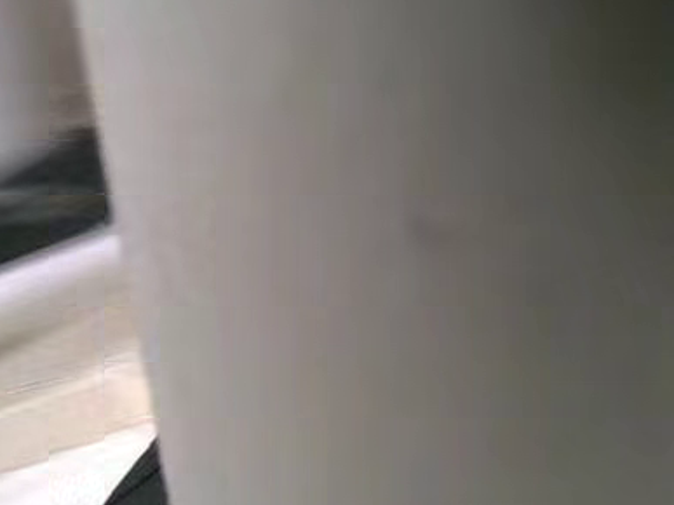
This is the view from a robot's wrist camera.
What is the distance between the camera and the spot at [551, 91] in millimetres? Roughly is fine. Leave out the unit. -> 42
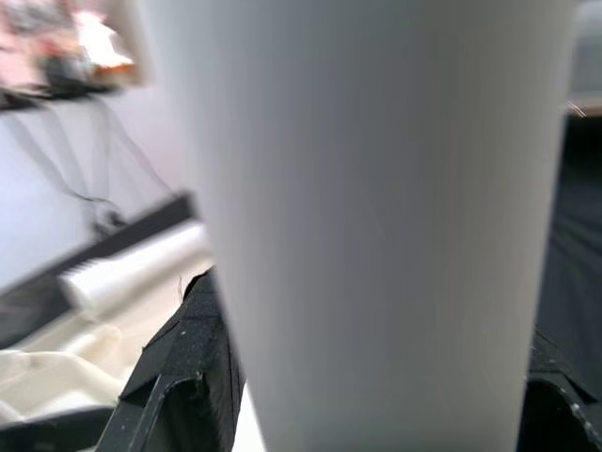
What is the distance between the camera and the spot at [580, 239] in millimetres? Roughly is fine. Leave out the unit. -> 440
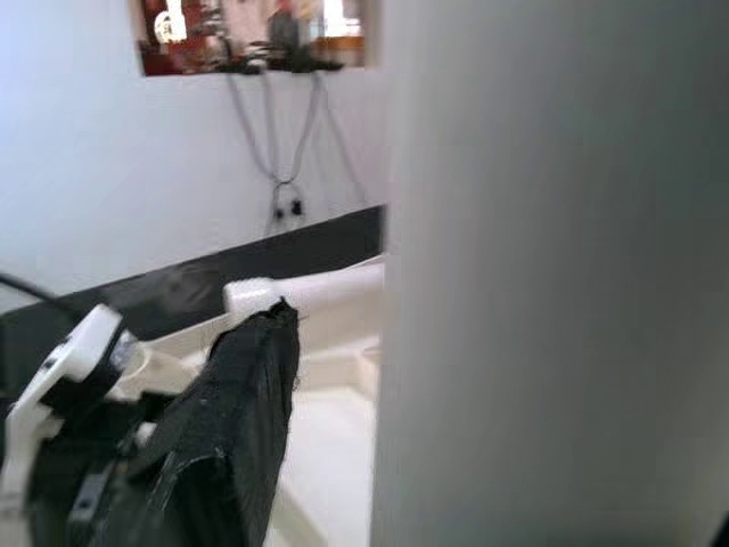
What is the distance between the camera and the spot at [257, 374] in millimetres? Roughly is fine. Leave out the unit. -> 76
